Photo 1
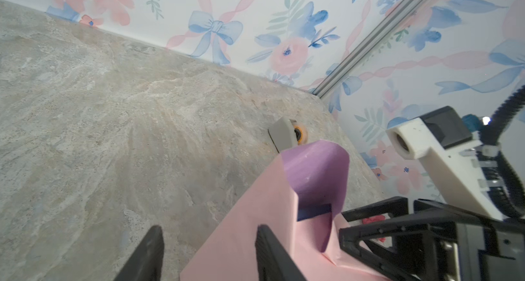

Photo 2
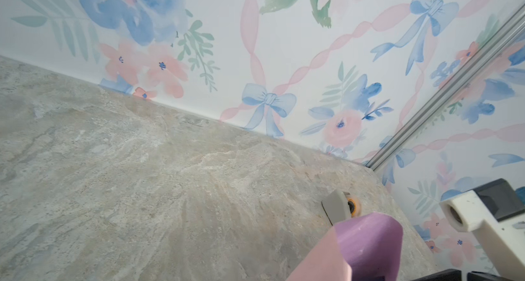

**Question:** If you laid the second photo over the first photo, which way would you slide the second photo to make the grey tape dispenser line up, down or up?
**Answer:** up

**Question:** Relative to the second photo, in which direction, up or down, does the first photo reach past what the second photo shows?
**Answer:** down

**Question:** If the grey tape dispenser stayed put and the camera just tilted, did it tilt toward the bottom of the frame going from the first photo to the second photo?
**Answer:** no

